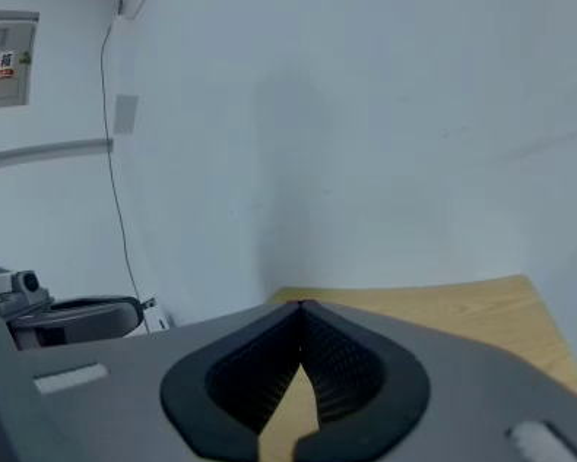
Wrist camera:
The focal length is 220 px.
**How do point <301, 32> and point <443, 146> compare, which is closer to the camera? Reply in plain English.**
Checking point <301, 32> against point <443, 146>, the one with less depth is point <443, 146>.

**Checking: how far is point <301, 32> from the tabletop at <474, 322>? Reply in plain English.**
The direct distance between point <301, 32> and the tabletop at <474, 322> works out to 65.4 centimeters.

**Which is further off, point <146, 189> or point <362, 73>? Reply in plain English.**
Looking at point <146, 189> and point <362, 73>, the one further back is point <146, 189>.

**Tell me which of point <484, 177> and point <270, 288> sits nearer to the lens. Reply in plain English.**
In this photo, of point <484, 177> and point <270, 288>, the one closer to the camera is point <484, 177>.

